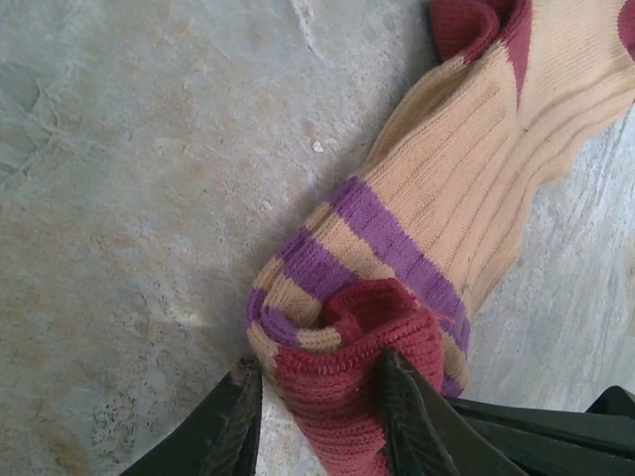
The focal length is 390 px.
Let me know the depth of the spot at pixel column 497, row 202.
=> 152mm.
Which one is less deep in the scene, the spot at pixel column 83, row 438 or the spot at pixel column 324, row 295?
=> The spot at pixel column 83, row 438.
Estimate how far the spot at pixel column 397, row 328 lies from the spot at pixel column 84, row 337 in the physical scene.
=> 69mm.
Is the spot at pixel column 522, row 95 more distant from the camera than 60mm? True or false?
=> True.
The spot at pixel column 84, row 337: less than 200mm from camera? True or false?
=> True.
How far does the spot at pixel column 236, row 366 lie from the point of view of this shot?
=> 83mm.
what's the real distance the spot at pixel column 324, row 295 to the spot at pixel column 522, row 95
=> 114mm.
